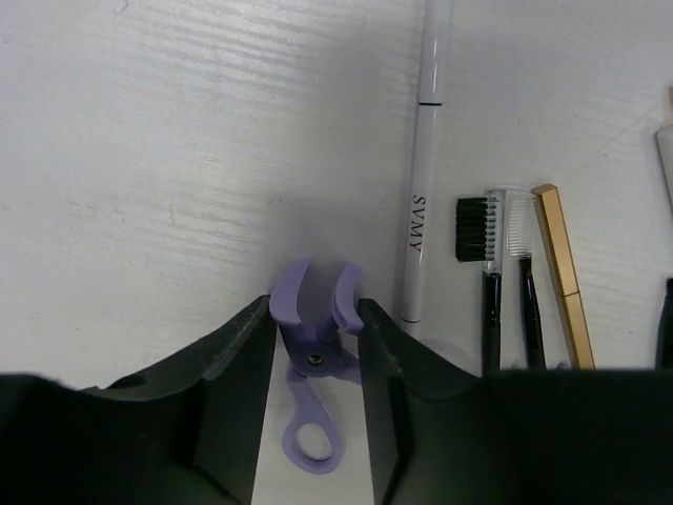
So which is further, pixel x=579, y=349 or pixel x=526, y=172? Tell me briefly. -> Probably pixel x=579, y=349.
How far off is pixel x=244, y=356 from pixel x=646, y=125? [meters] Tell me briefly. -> 0.137 m or so.
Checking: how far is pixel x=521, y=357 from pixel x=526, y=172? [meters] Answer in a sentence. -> They're about 0.071 m apart.
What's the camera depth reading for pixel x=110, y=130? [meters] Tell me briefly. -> 0.128 m from the camera.
